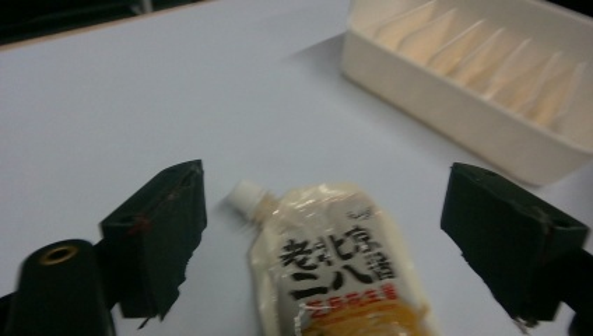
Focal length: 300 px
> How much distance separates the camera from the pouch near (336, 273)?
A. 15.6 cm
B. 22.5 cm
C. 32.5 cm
A
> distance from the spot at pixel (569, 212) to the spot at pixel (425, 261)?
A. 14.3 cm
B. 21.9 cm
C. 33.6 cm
A
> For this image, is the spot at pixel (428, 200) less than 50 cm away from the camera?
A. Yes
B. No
A
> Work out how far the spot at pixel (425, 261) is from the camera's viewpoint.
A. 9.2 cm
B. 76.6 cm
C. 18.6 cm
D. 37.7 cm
C
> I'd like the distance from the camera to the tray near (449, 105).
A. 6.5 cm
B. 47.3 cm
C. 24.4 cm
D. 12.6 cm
C
